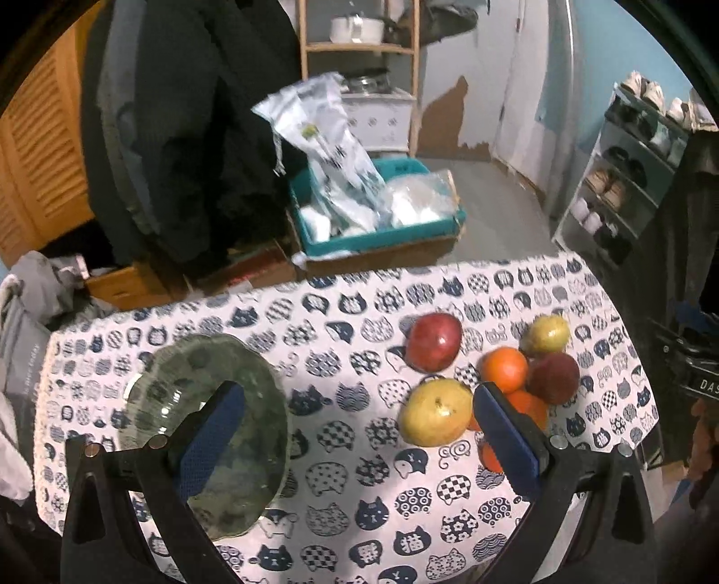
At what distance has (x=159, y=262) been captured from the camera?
0.66 m

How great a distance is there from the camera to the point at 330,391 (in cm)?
29.3

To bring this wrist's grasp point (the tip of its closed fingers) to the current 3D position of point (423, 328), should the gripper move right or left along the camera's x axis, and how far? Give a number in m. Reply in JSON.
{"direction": "right", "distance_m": 0.075}

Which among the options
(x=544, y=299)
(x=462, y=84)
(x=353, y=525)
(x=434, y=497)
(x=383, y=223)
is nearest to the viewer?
(x=353, y=525)

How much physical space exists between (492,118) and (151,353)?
2.01 m

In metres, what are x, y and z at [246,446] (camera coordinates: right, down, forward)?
(-0.127, 0.163, 0.265)

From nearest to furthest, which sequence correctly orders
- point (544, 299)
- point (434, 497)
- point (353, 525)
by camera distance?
point (353, 525) → point (434, 497) → point (544, 299)

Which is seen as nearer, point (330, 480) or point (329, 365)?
point (330, 480)

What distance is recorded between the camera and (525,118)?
1.18 meters

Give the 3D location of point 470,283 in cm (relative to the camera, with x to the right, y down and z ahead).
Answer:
(17.3, -3.1, 39.9)

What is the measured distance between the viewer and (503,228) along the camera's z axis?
111.9 cm

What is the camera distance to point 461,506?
0.22 meters

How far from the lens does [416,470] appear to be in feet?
0.83

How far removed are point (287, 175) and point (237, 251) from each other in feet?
1.09

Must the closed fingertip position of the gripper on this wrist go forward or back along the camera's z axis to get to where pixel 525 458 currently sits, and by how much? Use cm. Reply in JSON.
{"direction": "back", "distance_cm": 6.8}

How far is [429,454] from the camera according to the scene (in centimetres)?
26.7

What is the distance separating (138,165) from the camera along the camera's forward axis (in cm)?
33.9

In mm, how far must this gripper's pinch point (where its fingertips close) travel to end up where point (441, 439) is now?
171

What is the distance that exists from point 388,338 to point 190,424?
294 mm

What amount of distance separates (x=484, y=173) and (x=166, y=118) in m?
1.69

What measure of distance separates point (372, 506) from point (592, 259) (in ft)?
4.35

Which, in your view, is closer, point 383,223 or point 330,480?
point 330,480

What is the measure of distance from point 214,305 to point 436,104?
1.60 meters

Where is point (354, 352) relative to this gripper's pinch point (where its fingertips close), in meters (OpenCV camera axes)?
(-0.003, 0.026, 0.203)

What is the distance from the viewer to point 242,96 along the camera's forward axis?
372 millimetres

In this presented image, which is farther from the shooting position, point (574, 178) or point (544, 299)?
point (574, 178)

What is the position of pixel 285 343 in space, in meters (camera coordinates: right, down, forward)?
(-0.086, 0.049, 0.322)
